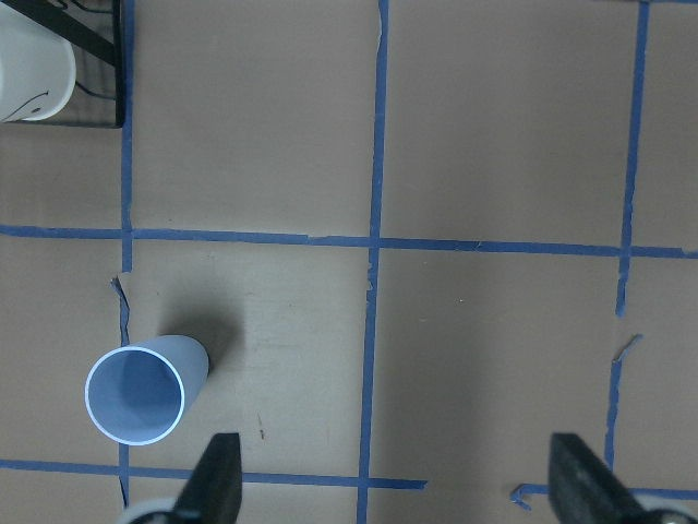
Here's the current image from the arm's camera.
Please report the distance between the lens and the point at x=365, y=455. Roughly 0.503 m from the viewpoint.
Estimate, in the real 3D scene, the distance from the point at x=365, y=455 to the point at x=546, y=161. 0.336 m
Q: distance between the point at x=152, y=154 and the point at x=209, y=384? Just about 0.232 m.
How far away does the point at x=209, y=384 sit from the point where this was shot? Maybe 0.503 m.
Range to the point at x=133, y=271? It's roughly 0.497 m from the lens.
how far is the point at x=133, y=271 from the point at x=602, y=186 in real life Roughly 0.460 m.
